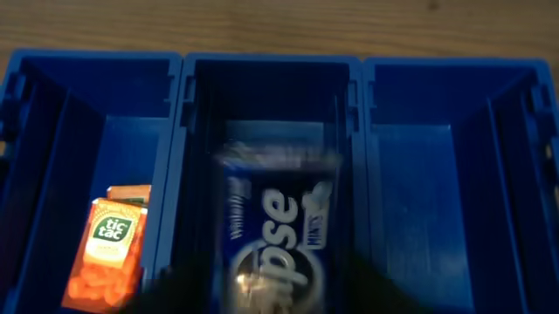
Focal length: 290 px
1. in gripper frame, up/down to the blue pack (mm)?
16 millimetres up
2. Depth reading at the blue pack (mm)?
81 millimetres
